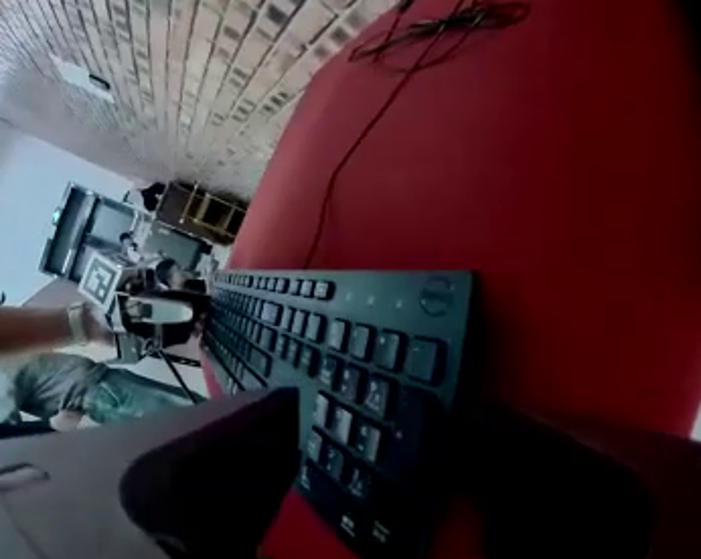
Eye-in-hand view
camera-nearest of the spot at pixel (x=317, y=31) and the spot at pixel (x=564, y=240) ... the spot at pixel (x=564, y=240)
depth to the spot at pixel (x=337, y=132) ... 0.332 metres
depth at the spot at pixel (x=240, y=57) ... 0.612 metres
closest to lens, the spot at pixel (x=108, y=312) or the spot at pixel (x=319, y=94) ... the spot at pixel (x=108, y=312)
